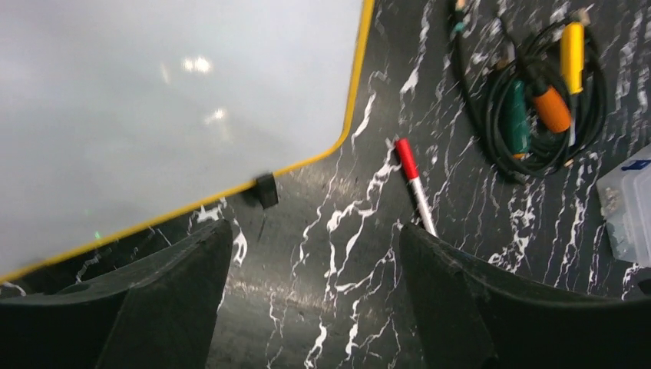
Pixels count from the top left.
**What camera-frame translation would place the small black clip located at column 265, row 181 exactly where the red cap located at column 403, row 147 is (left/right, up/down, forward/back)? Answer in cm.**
12.2 cm right, 3.4 cm up, 8.4 cm forward

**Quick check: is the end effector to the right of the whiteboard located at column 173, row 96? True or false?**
true

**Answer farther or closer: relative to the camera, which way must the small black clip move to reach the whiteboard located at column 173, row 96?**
closer

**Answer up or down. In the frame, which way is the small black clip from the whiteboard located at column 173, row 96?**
down

